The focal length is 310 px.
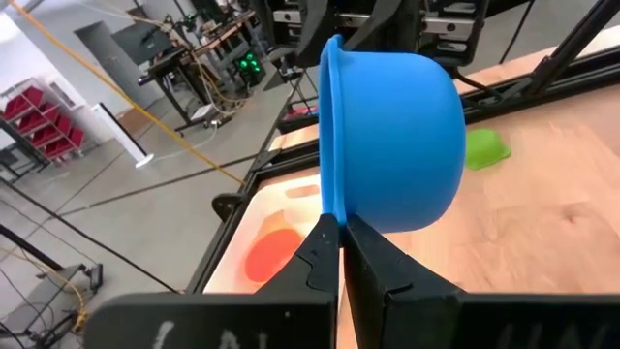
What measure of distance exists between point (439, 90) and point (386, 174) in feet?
0.12

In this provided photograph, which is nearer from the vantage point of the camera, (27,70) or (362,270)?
(362,270)

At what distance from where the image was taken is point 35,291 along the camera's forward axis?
2310 mm

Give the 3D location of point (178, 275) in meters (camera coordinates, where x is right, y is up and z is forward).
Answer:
(-0.835, -0.611, 1.946)

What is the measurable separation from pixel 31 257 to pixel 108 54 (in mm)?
3711

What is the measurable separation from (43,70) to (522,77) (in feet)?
21.80

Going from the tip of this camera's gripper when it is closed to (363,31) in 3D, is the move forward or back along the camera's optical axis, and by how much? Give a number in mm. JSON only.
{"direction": "forward", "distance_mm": 107}

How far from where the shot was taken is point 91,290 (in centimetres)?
224.2

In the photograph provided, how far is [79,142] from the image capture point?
5485 mm

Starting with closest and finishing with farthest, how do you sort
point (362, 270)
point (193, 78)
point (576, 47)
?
point (362, 270) < point (576, 47) < point (193, 78)

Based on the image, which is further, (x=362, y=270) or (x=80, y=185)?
(x=80, y=185)

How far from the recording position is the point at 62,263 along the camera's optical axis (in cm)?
272.7

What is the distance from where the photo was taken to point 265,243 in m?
0.41

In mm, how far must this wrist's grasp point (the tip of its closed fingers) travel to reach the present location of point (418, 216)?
34

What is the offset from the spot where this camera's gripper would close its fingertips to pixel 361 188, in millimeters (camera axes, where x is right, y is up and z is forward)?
(7, 15, 1)

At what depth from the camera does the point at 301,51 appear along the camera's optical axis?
0.22 metres

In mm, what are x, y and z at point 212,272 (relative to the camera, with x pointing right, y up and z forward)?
(-155, -147, 484)

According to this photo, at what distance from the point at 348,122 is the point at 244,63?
5005mm

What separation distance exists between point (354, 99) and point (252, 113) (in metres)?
3.87

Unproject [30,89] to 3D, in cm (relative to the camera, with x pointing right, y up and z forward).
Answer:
(-452.8, 141.3, 498.1)

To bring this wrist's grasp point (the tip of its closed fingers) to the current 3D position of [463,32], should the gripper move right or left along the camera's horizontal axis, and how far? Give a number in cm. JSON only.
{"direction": "right", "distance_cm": 9.9}

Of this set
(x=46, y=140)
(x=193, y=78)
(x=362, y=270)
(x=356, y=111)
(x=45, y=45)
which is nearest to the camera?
(x=362, y=270)

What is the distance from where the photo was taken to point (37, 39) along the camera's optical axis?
473.1cm

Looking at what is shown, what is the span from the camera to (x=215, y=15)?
4.78 metres

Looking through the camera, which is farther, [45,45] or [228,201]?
[45,45]

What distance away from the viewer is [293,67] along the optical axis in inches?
38.43

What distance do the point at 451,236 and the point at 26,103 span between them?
6754mm
